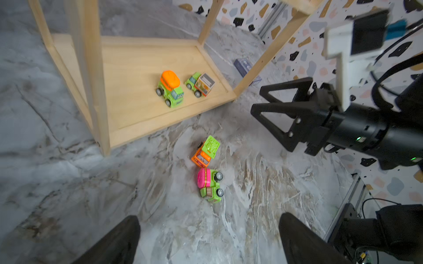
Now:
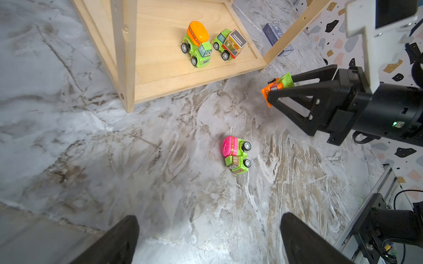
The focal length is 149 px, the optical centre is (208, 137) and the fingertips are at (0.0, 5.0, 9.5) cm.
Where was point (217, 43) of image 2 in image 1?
[190, 84]
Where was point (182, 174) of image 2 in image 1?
[159, 211]
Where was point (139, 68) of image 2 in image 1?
[114, 116]
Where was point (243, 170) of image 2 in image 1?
[217, 200]
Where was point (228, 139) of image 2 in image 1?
[201, 171]
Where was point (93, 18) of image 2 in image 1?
[71, 74]
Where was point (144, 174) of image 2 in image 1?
[120, 216]
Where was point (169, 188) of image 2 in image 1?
[146, 227]
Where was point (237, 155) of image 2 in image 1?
[210, 186]
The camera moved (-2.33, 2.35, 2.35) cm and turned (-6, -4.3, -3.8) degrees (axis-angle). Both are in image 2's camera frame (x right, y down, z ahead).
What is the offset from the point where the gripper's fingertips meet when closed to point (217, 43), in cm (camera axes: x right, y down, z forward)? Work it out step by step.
In image 1: (190, 84)
Lens distortion: small, but non-square pixels can throw off triangulation
Depth by eye ~ 26.0 cm
Right of the camera ~ 1.6 cm
Down from the camera ~ -15.3 cm
From the fingertips = (right, down, depth) - fingertips = (1.6, -15.3, 26.0) - (0.0, 5.0, 9.5) = (1.6, -20.3, 16.5) cm
Between the fingers? no
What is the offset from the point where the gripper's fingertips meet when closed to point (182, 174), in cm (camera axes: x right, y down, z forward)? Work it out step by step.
In image 1: (159, 211)
Lens distortion: small, but non-square pixels can throw off triangulation
Depth by eye ~ 19.2 cm
Right of the camera ~ -3.4 cm
Down from the camera ~ 4.5 cm
From the fingertips = (right, down, depth) - fingertips = (-3.4, 4.5, 19.2) - (0.0, 5.0, 9.5) = (-3.4, -0.5, 9.7) cm
Between the fingers? no
